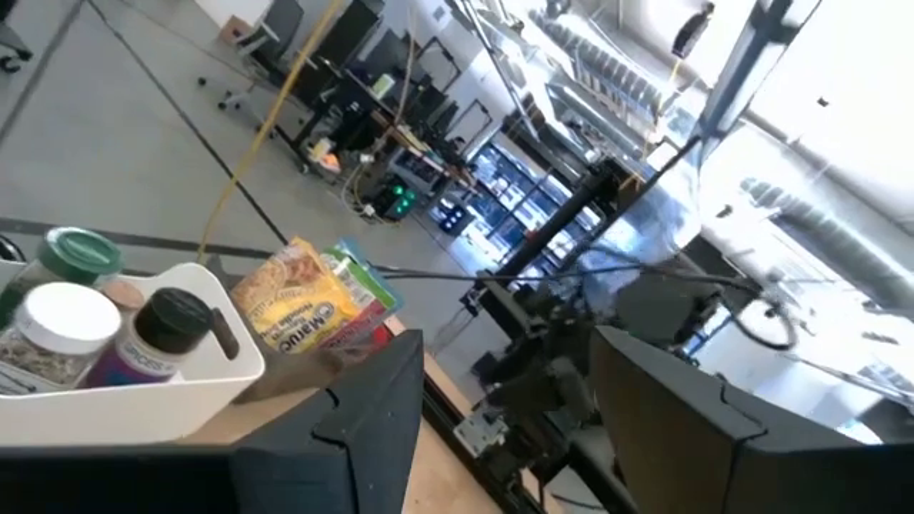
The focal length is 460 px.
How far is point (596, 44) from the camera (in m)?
4.28
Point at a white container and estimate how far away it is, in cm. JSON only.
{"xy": [150, 413], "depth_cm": 31.8}
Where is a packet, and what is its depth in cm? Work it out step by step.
Position in the image: (293, 300)
Edge pixels: (257, 332), (333, 271)
Size in pixels = sqrt((333 - 257)**2 + (332 - 271)**2) = 97 px
Physical size ~ 10.1 cm
Distance = focal length * physical size / size in pixels = 460 * 10.1 / 97 = 47.9 cm
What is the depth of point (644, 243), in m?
1.18
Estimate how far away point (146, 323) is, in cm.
29.9
